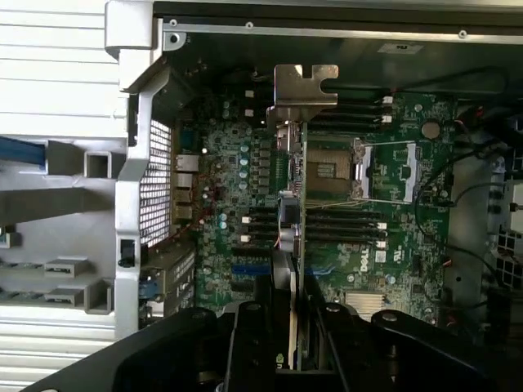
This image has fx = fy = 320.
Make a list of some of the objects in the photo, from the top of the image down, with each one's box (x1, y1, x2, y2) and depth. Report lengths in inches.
green computer motherboard: [181, 93, 457, 323]; 14.2 in
silver heatsink: [345, 292, 385, 321]; 14.2 in

